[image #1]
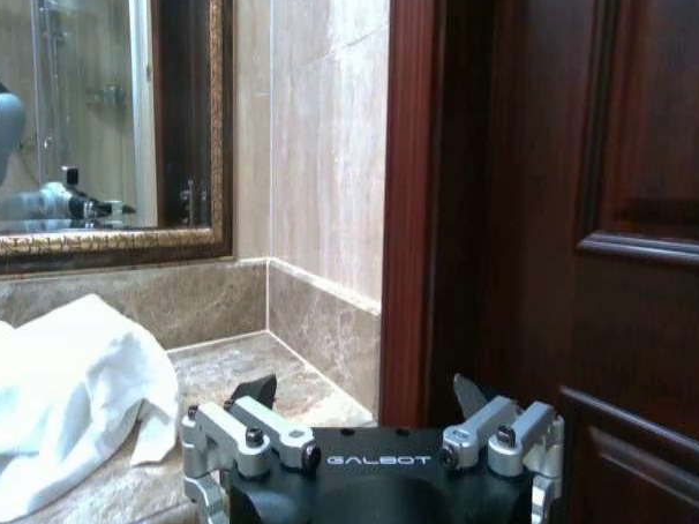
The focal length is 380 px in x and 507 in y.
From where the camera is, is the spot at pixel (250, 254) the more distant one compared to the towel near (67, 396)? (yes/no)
yes
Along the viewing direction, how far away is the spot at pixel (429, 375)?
474 mm
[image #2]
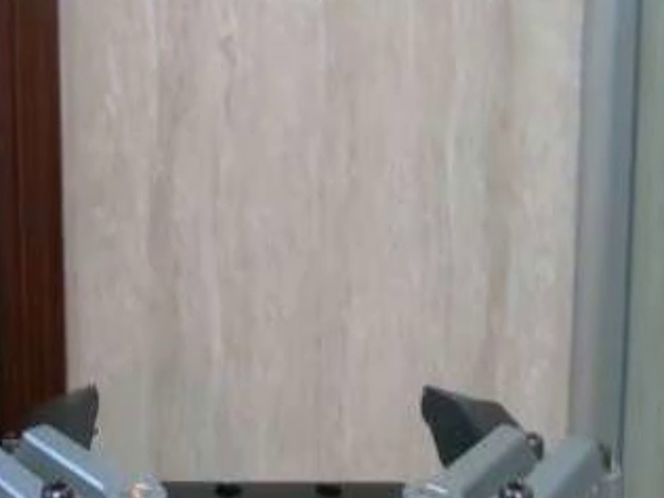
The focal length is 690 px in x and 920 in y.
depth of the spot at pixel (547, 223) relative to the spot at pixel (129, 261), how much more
95 mm
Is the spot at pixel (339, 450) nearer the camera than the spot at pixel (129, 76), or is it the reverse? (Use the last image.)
the spot at pixel (129, 76)
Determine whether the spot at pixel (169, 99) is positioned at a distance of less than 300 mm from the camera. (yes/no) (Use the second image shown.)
no
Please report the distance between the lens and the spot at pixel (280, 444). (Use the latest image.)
662 mm
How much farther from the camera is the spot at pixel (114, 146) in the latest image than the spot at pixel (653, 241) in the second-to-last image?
221 mm
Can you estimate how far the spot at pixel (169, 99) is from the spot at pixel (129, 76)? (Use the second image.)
39 mm
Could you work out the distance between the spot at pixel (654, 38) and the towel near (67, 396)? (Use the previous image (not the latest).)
661 mm
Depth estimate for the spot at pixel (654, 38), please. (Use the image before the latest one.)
362 mm
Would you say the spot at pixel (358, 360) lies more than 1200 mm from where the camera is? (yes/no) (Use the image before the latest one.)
no
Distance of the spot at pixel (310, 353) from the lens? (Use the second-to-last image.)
659 mm
